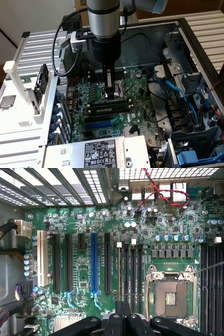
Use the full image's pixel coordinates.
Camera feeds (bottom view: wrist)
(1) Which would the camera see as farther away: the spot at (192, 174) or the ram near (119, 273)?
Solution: The ram near (119, 273), I'd say.
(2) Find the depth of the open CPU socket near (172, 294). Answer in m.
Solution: About 0.209m.
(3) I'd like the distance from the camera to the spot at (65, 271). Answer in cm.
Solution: Around 21.9cm.
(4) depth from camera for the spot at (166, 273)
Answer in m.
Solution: It's about 0.209m away.
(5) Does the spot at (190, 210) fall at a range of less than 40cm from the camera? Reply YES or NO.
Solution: YES
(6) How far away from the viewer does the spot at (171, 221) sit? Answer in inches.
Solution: It's 8.0in away.
